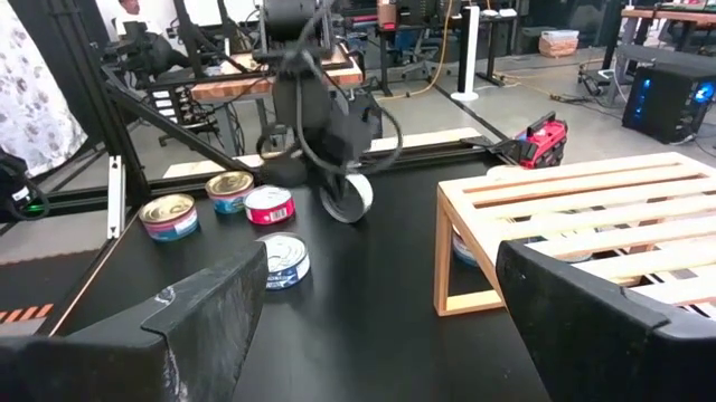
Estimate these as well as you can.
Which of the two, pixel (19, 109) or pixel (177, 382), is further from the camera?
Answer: pixel (19, 109)
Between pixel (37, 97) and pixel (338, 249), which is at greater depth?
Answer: pixel (37, 97)
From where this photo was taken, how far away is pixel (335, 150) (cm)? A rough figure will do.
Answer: about 45 cm
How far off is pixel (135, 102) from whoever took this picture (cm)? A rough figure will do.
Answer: about 63 cm
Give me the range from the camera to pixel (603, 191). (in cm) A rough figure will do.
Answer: about 32 cm
